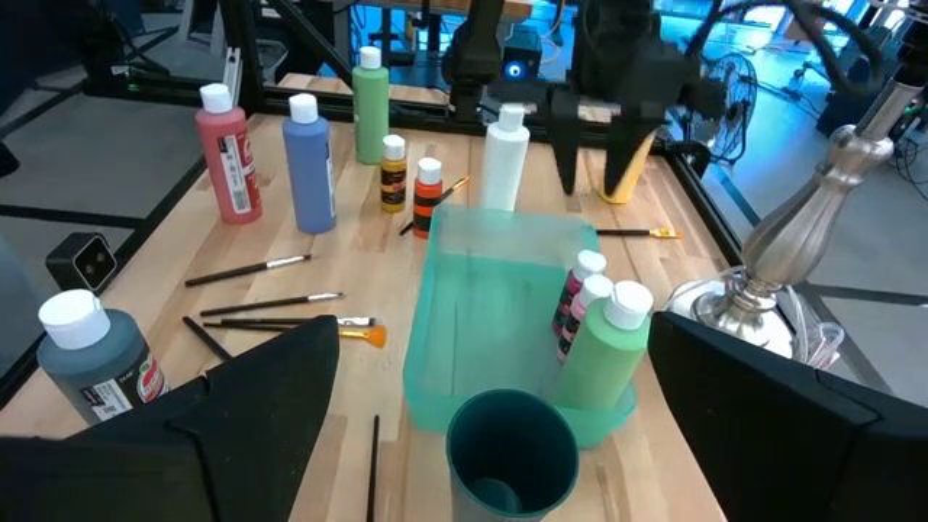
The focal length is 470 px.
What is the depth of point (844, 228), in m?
2.385
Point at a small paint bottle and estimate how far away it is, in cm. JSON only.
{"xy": [427, 197], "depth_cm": 55.4}
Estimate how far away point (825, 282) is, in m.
2.036
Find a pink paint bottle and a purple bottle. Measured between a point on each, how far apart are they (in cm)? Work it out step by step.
Pink paint bottle: at (590, 260), depth: about 43.6 cm
Purple bottle: at (305, 125), depth: about 49.2 cm
Gap across the image: about 31.8 cm
Depth gap = 49.2 - 43.6 = 5.6 cm
Total distance = sqrt(gap across the image^2 + depth gap^2) = sqrt(31.8^2 + 5.6^2) = 32.3 cm
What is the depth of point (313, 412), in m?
0.091
